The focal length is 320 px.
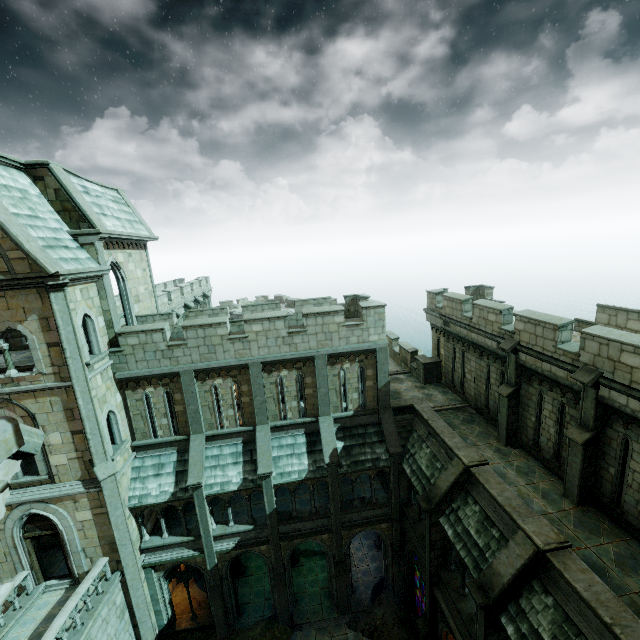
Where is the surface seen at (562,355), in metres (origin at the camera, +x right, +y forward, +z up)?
(8.50, 11.22, -1.24)

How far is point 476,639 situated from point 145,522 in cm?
1517

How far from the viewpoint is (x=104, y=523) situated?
13500 millimetres

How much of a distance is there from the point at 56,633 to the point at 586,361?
19.3m

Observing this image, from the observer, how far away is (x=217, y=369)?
50.8 feet

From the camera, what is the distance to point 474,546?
1102 centimetres

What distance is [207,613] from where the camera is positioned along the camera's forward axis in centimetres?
1730

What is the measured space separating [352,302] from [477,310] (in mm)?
6688

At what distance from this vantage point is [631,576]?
8617 millimetres

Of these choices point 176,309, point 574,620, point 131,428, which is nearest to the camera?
point 574,620

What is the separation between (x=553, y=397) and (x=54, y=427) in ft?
63.4

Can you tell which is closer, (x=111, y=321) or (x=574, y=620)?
(x=574, y=620)

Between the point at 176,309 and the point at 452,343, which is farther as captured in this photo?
the point at 176,309

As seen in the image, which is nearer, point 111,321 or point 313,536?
point 111,321

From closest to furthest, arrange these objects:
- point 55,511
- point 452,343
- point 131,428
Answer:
point 55,511 → point 131,428 → point 452,343

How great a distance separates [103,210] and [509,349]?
19428 mm

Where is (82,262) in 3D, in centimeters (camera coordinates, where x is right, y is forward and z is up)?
(-961, 1295, 233)

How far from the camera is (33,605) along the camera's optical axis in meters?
13.1

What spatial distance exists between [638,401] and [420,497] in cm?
796

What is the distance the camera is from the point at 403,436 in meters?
16.9

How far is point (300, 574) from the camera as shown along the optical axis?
774 inches

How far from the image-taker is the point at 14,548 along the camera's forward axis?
13.1 m

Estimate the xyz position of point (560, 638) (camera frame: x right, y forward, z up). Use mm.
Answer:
(6030, 8023, -7986)
